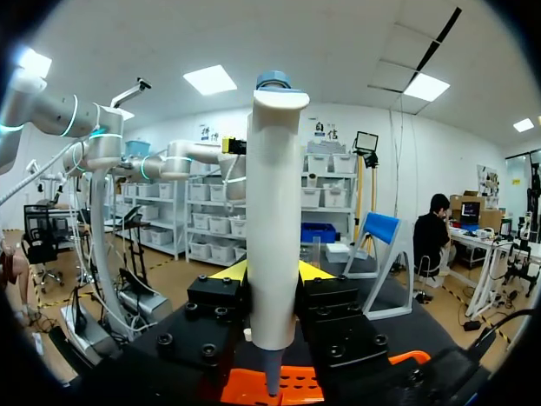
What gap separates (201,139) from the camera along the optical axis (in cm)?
304.2

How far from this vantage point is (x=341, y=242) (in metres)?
2.11

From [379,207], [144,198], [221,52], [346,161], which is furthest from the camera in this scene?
[144,198]

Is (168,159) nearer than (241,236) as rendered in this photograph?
Yes

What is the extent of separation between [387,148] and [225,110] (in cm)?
286.8

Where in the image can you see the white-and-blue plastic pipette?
(275, 217)

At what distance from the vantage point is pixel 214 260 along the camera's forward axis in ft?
8.04

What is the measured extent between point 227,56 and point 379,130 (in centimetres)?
247.7

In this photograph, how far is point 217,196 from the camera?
2.46 metres

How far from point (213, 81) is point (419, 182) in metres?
3.56

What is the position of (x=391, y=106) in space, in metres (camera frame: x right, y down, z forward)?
(2.020, -1.591, 2.257)

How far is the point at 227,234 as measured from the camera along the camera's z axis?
7.692ft

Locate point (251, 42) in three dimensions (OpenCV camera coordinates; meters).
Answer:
(-0.207, -1.641, 1.334)

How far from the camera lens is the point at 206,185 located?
2.49m

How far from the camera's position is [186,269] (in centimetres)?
229.5

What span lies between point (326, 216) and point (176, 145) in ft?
7.69

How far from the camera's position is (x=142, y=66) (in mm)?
1397

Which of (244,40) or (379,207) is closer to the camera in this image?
(244,40)
